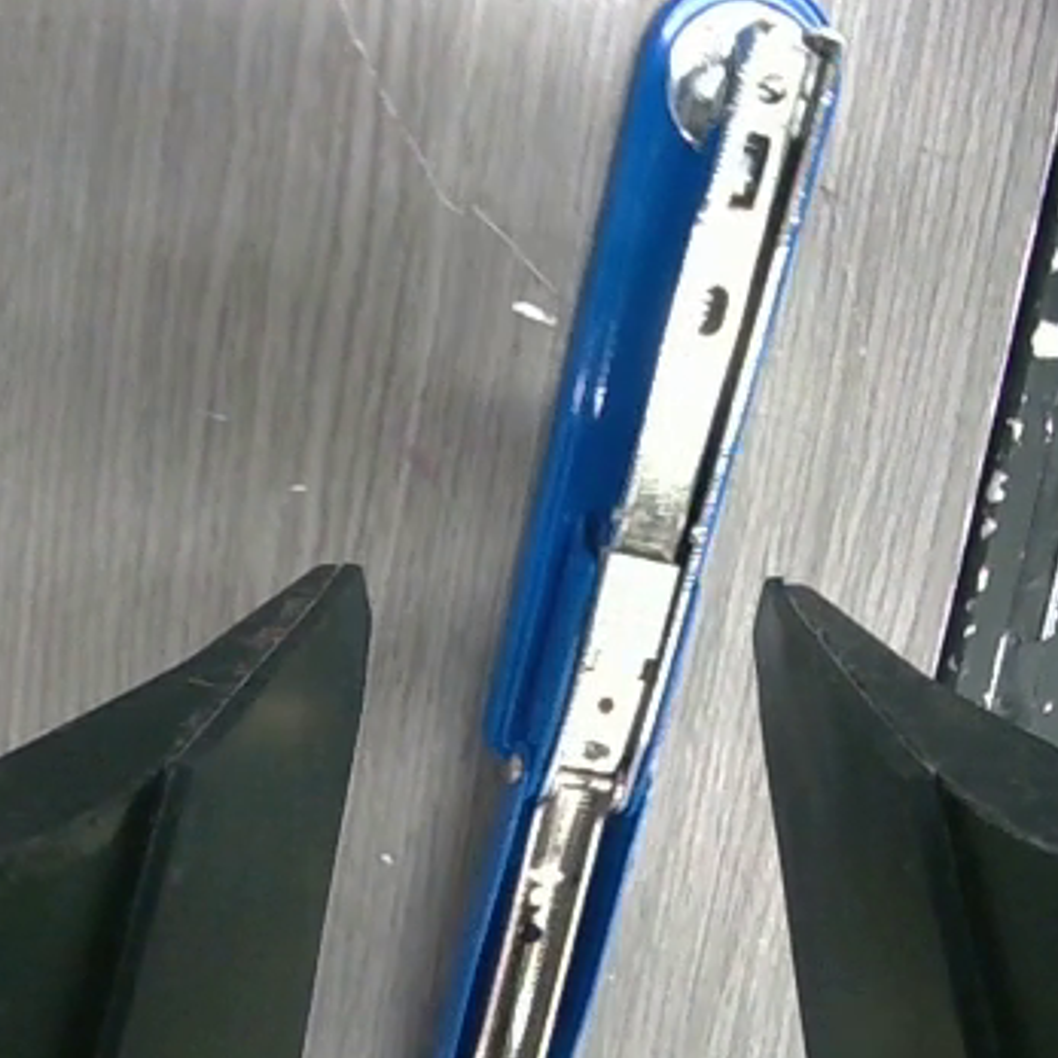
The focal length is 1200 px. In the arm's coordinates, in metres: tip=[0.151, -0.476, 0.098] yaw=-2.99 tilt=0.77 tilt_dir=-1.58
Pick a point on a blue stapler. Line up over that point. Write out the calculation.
Blue stapler: pixel (733, 96)
Where the gripper would land: (496, 497)
Gap right in the image ~ 0.035 m
Gap up in the image ~ 0.071 m
Image right, in the arm's axes = (cos(yaw), sin(yaw)) = (cos(-2.99), sin(-2.99)) = (-0.989, -0.151)
Image up, in the arm's axes = (-sin(yaw), cos(yaw)) = (0.151, -0.989)
Move = gap right * image right + gap up * image up = 0.035 * (-0.989, -0.151) + 0.071 * (0.151, -0.989) = (-0.024, -0.076) m
Target = tip + move = (0.151, -0.476) + (-0.024, -0.076) = (0.127, -0.552) m
Length of the move = sqrt((-0.024)**2 + (-0.076)**2) = 0.080 m
Lined up already (within 0.02 m)? 0.080 >= 0.02, so no
